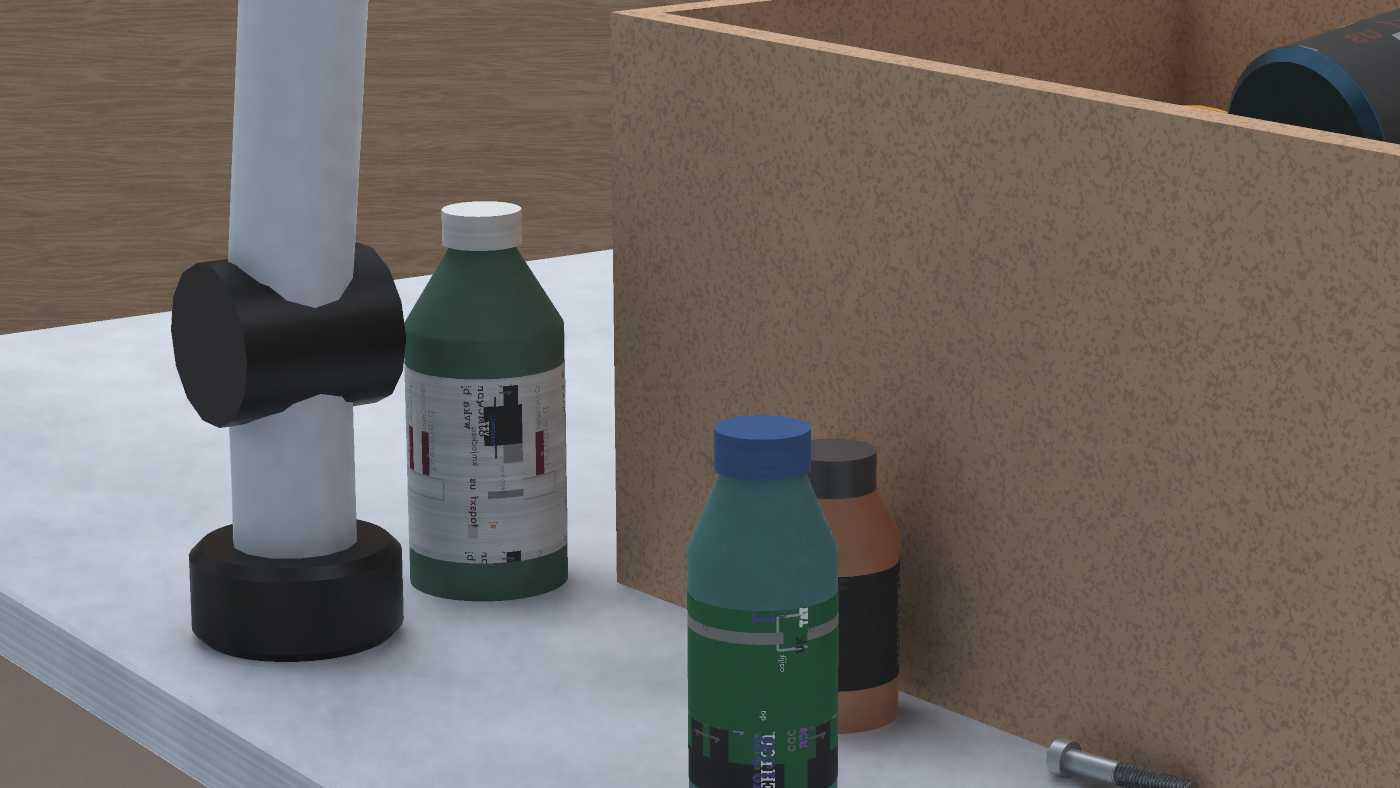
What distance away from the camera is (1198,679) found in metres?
1.15

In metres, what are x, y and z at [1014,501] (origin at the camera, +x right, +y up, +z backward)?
(0.104, -0.036, -1.205)

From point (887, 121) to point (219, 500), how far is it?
0.41 metres

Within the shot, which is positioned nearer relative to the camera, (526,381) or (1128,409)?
(1128,409)

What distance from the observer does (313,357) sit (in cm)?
128.5

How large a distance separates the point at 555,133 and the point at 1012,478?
3194 millimetres

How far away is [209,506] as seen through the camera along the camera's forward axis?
1504 mm

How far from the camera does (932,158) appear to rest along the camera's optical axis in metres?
1.21

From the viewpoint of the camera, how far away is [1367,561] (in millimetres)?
1083

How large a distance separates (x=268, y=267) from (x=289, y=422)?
58 mm

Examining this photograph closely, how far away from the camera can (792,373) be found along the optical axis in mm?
1290

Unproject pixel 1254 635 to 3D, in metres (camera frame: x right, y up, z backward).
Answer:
(0.172, -0.075, -1.125)

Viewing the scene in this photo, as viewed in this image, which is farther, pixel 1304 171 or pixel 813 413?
pixel 813 413

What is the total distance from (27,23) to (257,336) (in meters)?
3.17

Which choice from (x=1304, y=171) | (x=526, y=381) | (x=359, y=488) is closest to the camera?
(x=1304, y=171)

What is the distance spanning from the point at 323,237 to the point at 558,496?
0.529 feet

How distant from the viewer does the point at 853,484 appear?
1214 mm

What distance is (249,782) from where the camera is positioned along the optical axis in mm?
1232

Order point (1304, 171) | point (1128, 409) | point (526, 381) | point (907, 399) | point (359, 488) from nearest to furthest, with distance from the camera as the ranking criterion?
point (1304, 171)
point (1128, 409)
point (907, 399)
point (526, 381)
point (359, 488)

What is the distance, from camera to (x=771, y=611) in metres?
1.11

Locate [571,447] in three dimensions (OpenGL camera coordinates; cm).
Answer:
(-5.6, -2.3, -159.3)

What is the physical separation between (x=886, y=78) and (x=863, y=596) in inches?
6.86
